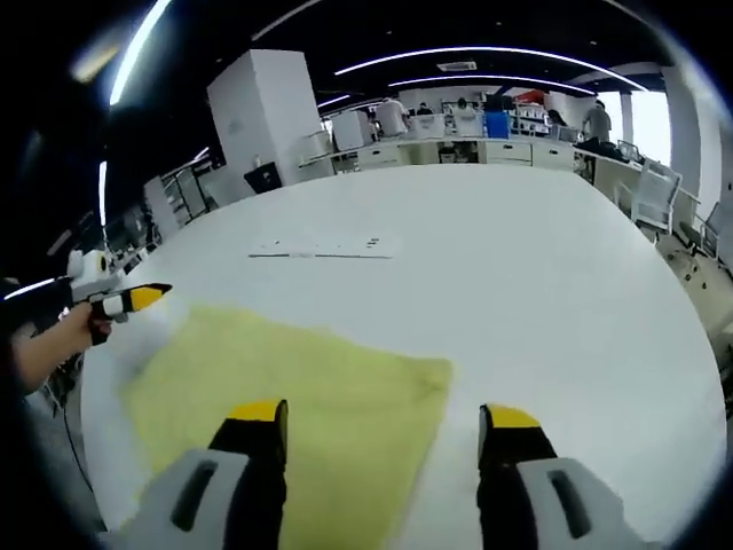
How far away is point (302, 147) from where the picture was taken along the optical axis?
230.9 centimetres

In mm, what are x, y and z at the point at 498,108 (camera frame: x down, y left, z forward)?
(-3875, -2553, 3519)

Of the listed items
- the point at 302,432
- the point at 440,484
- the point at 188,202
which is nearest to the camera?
the point at 440,484

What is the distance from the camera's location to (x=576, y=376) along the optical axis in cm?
12.5

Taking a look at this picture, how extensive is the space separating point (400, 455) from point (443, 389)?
5.4 cm

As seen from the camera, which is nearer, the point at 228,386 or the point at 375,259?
the point at 228,386

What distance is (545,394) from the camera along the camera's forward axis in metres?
0.125

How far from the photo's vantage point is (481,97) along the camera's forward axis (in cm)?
397.5

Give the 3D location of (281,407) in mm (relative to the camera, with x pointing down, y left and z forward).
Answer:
(51, 43, 92)

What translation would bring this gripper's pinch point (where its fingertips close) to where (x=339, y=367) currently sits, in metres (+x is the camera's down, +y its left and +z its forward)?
(0.002, 0.040, 0.046)

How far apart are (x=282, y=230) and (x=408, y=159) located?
83.18 inches

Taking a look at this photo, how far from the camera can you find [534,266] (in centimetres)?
22.9

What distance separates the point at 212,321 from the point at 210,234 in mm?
647

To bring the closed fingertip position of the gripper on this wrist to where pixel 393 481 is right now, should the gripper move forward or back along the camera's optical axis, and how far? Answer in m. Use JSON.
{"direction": "back", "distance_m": 0.026}

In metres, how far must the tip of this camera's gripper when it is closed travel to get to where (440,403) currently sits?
0.036

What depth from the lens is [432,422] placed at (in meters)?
0.131

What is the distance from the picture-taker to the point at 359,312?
0.760ft

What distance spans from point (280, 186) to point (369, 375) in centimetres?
280.2

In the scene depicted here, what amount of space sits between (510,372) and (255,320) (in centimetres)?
25.2

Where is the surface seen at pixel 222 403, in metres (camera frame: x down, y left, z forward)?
(0.097, 0.133, 0.158)

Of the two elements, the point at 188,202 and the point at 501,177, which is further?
the point at 188,202

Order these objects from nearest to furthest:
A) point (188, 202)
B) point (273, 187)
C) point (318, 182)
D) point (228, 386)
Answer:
1. point (228, 386)
2. point (318, 182)
3. point (273, 187)
4. point (188, 202)

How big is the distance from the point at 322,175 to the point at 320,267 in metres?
2.837

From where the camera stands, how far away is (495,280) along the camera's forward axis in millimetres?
226

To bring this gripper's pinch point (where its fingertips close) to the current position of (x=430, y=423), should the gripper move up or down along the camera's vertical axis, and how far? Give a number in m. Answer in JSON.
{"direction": "down", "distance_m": 0.026}

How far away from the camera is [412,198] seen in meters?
0.457
